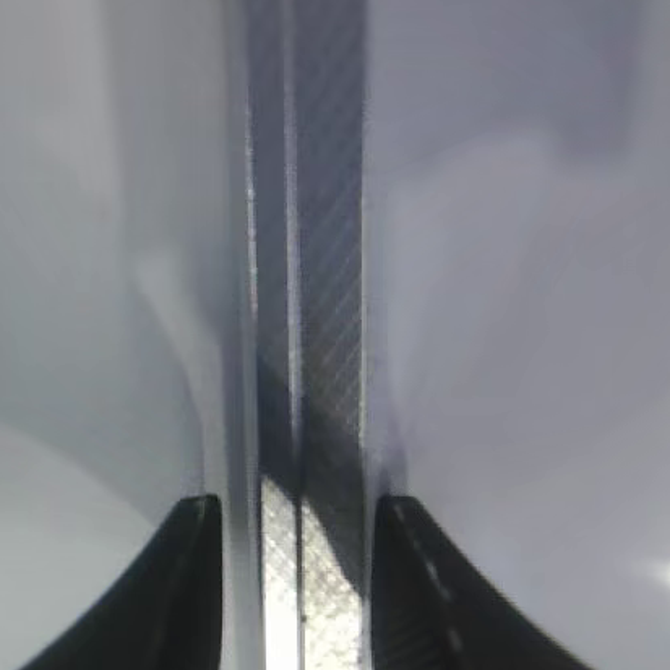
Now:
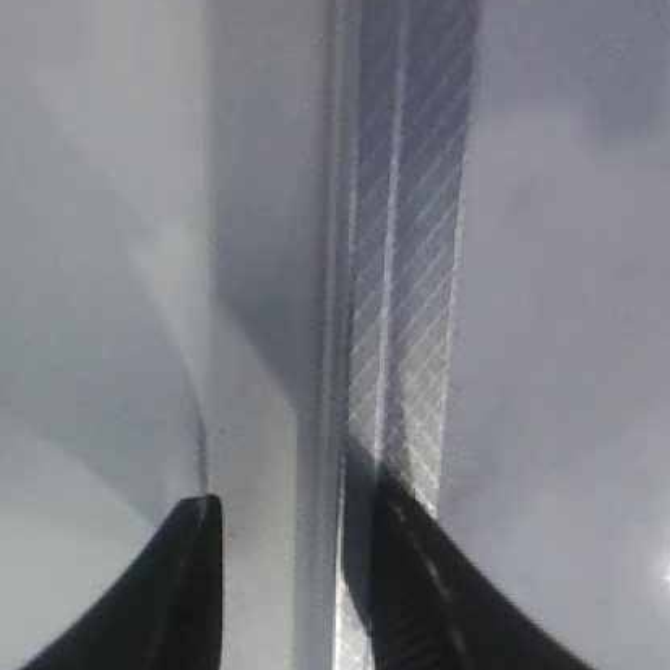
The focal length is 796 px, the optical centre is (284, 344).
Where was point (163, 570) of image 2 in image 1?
on the gripper
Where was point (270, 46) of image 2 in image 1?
[167, 29]
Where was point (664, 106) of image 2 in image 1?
[568, 76]
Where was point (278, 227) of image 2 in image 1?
[189, 210]
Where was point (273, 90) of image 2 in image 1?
[174, 73]
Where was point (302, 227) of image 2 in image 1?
[214, 210]
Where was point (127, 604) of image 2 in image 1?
on the gripper
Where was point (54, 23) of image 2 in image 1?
out of view
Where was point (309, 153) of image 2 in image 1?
[215, 135]
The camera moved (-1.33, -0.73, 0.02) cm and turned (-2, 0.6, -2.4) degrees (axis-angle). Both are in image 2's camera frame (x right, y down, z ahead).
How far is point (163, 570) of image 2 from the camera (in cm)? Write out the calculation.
Same point in image 1: it moves with the camera, so can't triangulate
Depth ≈ 9.2 cm
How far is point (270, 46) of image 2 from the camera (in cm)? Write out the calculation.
Same point in image 1: (167, 29)
Lens distortion: small
Corrected for the turn = (167, 29) rotated by (2, -0.6, 2.4) degrees = (171, -9)
Parallax in x = 171 − 270 = -99 px
Pixels from centre = 171 − 284 = -113 px
Depth = (focal length × move right − pixels from centre × move ahead) / parallax = (796 × (-1.33) − (-113) × 0.02) / (-99) = (-1058.68 − (-2.26)) / (-99) = -1056.42 / (-99) = 10.7 cm
